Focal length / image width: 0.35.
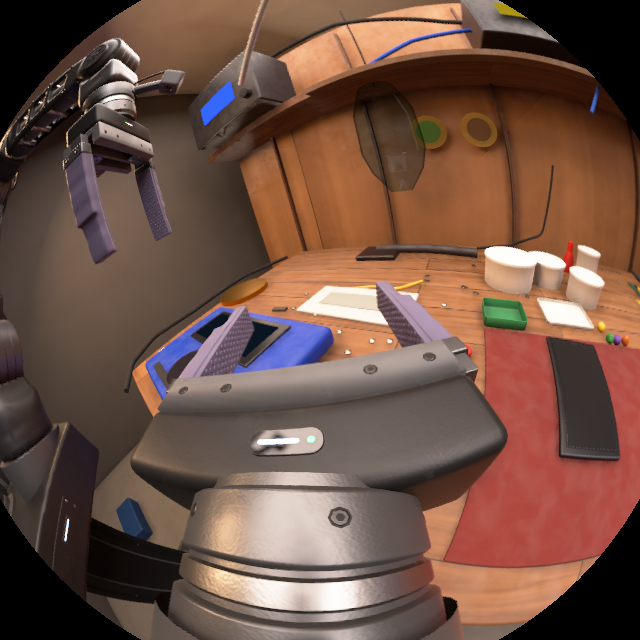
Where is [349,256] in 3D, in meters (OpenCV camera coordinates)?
(0.158, -0.340, 1.141)

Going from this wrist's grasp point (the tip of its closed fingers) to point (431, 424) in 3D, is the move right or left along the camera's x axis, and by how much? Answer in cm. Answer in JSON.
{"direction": "right", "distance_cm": 3.3}

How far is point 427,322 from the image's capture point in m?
0.105

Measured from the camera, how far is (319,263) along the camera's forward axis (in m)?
1.159

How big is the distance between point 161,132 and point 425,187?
6.732 ft

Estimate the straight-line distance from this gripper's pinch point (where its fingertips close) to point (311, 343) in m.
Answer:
0.300

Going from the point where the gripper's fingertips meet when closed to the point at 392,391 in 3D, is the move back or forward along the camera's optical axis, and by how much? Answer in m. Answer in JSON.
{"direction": "back", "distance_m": 0.126}

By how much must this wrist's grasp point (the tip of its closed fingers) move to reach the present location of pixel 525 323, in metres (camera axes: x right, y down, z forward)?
(0.492, 0.020, 0.177)

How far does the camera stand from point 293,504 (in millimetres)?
28

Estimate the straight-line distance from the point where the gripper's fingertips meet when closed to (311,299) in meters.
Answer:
0.586

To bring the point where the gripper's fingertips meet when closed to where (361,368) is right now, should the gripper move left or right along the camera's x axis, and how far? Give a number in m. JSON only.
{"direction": "right", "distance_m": 0.020}

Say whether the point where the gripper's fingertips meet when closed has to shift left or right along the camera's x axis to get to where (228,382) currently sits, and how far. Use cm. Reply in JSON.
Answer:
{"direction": "left", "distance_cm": 2.7}

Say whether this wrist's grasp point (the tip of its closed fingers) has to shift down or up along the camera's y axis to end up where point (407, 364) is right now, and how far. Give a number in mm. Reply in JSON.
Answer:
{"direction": "down", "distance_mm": 26}

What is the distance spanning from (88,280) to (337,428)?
1.791 m

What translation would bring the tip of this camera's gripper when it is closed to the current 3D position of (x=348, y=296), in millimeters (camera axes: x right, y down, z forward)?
(99, -65, 525)

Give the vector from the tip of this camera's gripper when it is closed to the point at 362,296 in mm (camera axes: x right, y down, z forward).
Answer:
(141, -63, 501)

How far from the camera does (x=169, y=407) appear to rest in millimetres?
64

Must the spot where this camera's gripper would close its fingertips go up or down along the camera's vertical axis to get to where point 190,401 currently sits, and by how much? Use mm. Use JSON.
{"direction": "down", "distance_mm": 41}

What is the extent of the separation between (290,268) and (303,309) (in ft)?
1.884

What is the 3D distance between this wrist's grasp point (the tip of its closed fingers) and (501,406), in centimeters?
35.6
